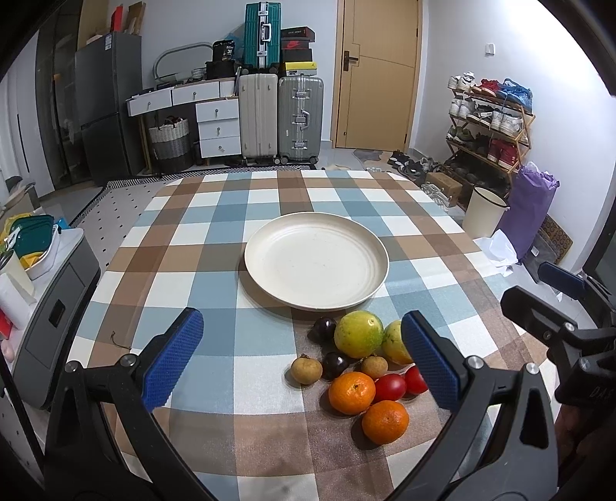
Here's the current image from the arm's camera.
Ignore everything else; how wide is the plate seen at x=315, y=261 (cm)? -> 23 cm
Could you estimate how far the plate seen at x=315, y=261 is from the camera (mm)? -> 400 mm
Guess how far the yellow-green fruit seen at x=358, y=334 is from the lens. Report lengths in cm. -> 24 cm
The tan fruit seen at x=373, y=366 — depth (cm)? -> 23 cm
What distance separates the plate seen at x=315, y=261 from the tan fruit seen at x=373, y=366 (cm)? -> 21 cm
